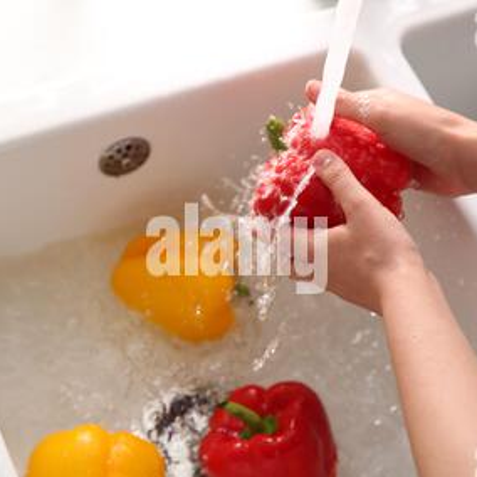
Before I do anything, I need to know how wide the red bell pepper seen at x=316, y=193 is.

Approximately 9.1 centimetres

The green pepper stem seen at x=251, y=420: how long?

Approximately 3.9 centimetres

